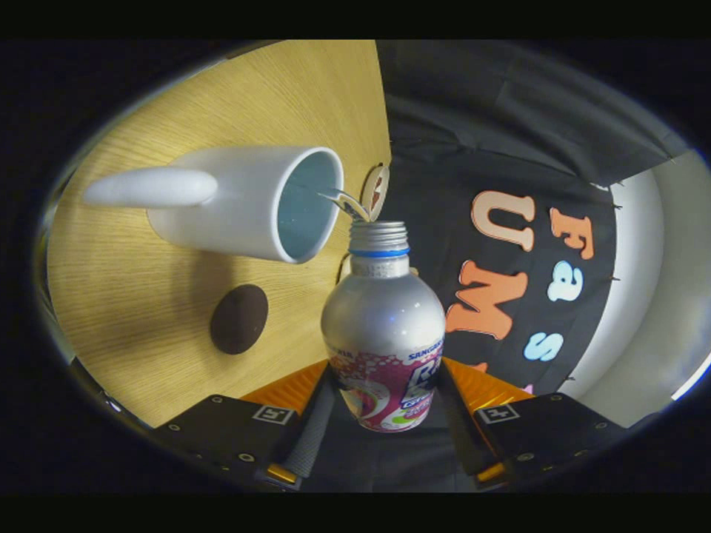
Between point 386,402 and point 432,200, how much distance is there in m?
0.76

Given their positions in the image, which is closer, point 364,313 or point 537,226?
point 364,313

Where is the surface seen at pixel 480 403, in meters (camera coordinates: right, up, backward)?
(0.053, -0.070, -0.076)

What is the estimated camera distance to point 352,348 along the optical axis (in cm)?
10.6

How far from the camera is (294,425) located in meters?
0.07

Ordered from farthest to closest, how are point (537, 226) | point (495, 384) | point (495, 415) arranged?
point (537, 226)
point (495, 384)
point (495, 415)

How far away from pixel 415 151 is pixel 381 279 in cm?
84.8

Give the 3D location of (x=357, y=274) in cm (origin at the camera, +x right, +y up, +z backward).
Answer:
(0.1, -0.4, -11.4)

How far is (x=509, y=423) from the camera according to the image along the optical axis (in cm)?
5.2

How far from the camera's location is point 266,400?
88 mm

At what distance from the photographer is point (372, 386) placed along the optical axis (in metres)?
0.11

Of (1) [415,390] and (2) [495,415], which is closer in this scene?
(2) [495,415]

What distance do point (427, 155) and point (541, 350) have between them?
970mm

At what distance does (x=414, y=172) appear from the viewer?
2.493 feet

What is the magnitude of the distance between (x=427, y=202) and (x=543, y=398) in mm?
777

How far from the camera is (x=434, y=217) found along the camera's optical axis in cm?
74.7

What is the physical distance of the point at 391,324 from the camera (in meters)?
0.10

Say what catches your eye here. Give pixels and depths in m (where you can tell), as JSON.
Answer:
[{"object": "small dark round coaster", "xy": [238, 318]}, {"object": "table", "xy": [144, 325]}, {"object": "white cup", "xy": [249, 203]}, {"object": "bottle", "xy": [384, 334], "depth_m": 0.100}]
